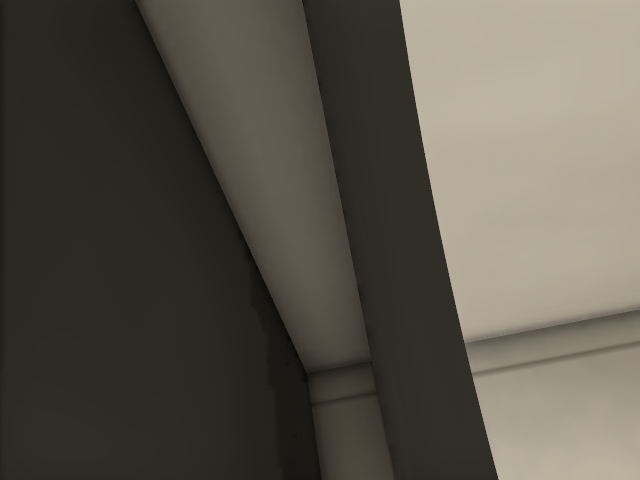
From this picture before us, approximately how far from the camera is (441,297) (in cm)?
2.2

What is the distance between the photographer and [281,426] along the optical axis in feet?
1.96

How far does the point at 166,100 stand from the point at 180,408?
203mm

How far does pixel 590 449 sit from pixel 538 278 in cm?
25.0

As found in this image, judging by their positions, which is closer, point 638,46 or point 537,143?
point 638,46

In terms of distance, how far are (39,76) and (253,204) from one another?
0.34 meters

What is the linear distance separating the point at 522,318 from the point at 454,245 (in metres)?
0.27

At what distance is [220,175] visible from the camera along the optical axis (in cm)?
52.0

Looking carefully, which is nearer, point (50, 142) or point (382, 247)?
point (382, 247)

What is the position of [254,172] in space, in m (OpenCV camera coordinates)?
(-0.056, -0.058, 0.523)

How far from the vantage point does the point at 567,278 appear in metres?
0.79

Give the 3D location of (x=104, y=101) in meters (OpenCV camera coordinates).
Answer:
(-0.100, -0.064, 0.284)

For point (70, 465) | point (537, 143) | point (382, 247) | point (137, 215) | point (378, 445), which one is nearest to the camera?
point (382, 247)

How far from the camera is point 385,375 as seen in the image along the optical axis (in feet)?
0.48

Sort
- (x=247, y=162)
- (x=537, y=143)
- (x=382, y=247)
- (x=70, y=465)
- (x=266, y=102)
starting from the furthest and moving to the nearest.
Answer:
(x=537, y=143) → (x=247, y=162) → (x=266, y=102) → (x=70, y=465) → (x=382, y=247)

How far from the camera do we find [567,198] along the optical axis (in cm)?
62.8

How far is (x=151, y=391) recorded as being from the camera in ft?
0.89

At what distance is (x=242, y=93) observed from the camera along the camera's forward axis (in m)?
0.45

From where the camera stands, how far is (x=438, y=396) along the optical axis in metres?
0.03

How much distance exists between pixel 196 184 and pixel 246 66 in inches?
3.56

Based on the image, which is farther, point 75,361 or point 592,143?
point 592,143

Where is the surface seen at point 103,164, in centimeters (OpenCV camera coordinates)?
(-9.5, -3.3, 26.7)
